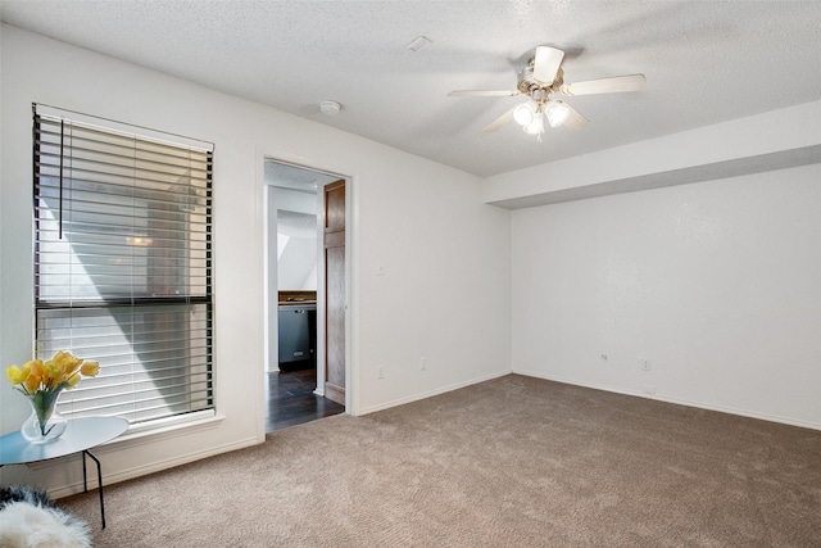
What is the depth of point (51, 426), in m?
1.886
